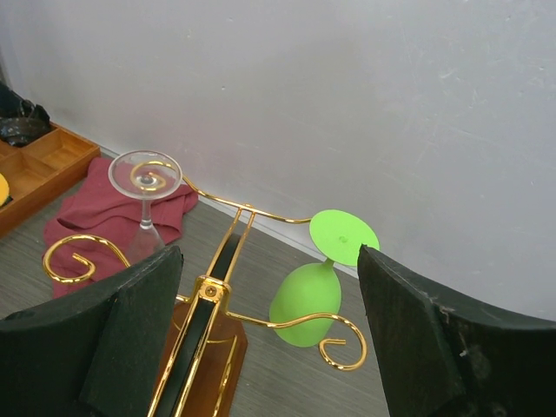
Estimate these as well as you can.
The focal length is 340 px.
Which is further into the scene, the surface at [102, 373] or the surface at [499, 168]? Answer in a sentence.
That would be the surface at [499, 168].
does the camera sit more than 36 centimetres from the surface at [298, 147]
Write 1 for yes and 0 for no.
1
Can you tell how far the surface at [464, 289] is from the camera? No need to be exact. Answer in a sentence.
It's 61 centimetres away.
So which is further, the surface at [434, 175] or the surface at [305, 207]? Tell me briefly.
the surface at [305, 207]
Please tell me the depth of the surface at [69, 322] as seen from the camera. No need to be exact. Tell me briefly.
Close to 7 centimetres.
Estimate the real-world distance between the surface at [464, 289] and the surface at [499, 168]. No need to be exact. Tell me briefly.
Close to 25 centimetres.
